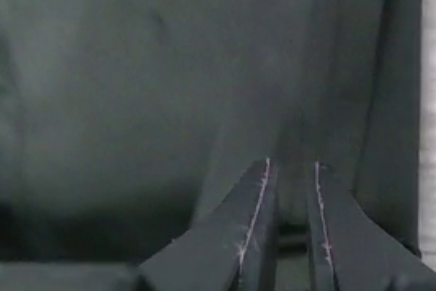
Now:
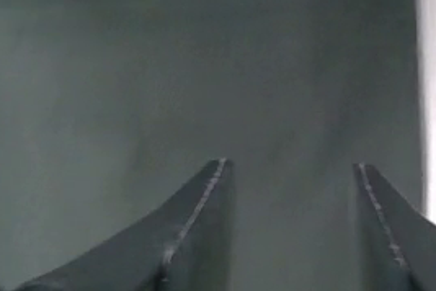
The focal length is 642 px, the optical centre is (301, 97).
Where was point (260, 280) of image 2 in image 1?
out of view
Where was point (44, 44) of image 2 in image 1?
out of view
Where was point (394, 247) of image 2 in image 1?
on the gripper
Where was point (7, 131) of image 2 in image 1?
out of view
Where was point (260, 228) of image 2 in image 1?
out of view
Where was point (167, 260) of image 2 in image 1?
on the gripper
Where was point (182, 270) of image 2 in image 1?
on the gripper
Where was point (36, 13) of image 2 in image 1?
out of view
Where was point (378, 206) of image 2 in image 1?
on the gripper
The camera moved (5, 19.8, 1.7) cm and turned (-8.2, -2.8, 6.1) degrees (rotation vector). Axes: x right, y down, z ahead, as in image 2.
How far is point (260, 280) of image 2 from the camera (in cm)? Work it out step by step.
In image 1: out of view, so can't triangulate
Estimated depth: about 25.9 cm
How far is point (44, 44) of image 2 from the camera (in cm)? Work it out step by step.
In image 1: out of view, so can't triangulate
Estimated depth: about 24.4 cm
